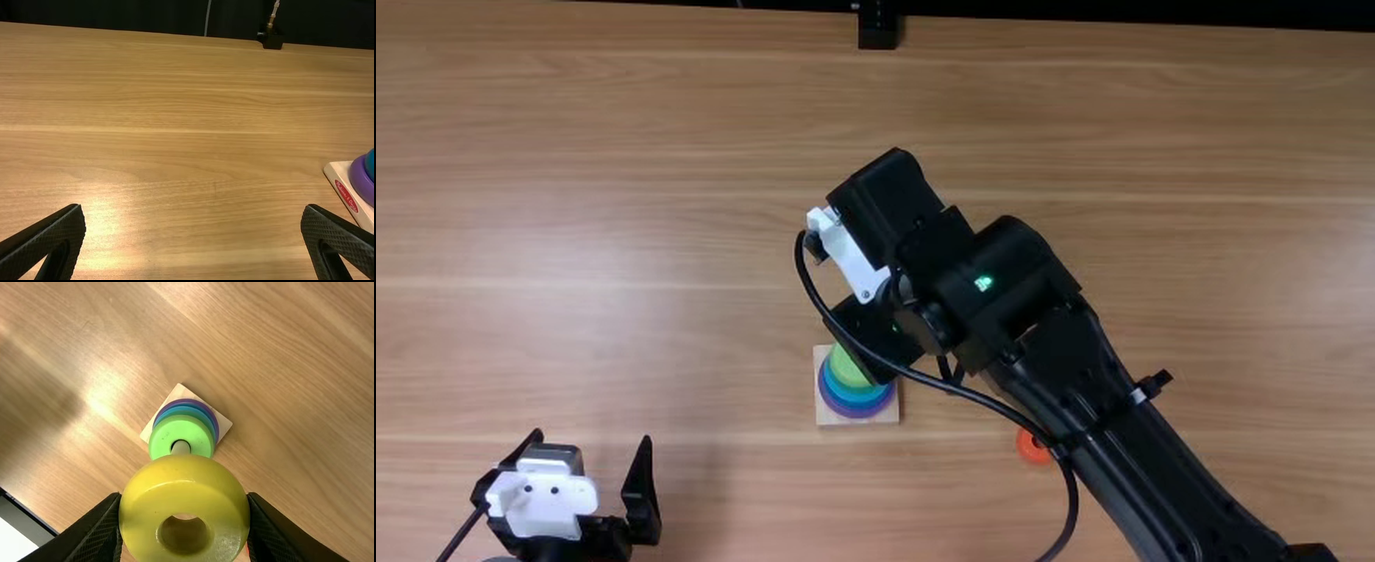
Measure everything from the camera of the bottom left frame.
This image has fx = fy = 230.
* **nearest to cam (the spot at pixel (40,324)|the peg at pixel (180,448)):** The peg at pixel (180,448)
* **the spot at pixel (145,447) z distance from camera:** 30.3 centimeters
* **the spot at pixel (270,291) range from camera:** 27.4 centimeters
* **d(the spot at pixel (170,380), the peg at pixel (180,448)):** 14.5 centimeters
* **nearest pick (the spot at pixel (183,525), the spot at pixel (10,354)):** The spot at pixel (183,525)
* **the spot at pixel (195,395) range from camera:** 27.3 centimeters
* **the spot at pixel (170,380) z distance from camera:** 29.1 centimeters
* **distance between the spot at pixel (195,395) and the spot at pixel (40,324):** 21.9 centimeters
